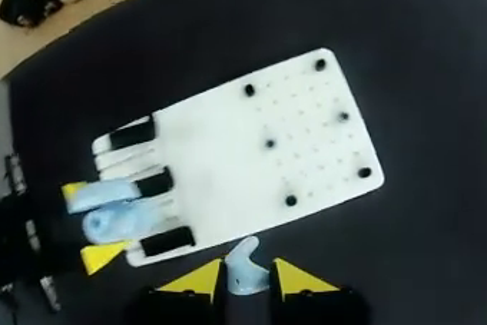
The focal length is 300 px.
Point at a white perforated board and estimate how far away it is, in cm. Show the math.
Pixel: (241, 153)
Endpoints: (209, 90), (261, 230)
Size in pixels = √((261 - 209)² + (230 - 90)²) = 149 px
Real size ≈ 15.8 cm
Distance from the camera = focal length · real size / size in pixels = 300 · 15.8 / 149 = 31.8 cm
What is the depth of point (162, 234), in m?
0.29
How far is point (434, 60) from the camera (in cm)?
30.7
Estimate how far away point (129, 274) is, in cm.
31.6
